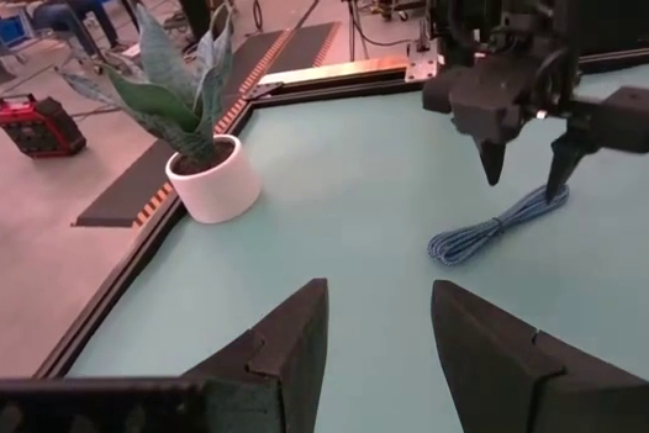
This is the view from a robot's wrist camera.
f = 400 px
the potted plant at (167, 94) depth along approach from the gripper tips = 331 millimeters.
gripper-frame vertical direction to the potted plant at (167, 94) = Up.
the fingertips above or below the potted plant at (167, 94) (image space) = Below.
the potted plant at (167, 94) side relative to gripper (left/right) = Left.
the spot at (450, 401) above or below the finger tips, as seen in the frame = Below.
